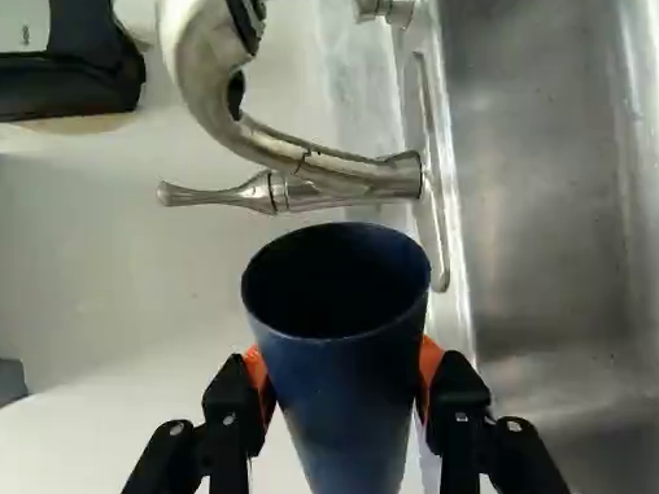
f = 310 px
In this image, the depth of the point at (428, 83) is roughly 33.1 cm.
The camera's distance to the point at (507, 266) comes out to 29.8 cm.
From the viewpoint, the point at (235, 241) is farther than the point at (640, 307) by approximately 15.4 cm.
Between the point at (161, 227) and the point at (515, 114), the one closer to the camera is the point at (515, 114).
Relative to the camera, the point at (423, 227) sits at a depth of 35.5 cm.
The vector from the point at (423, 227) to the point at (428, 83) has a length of 14.5 cm.
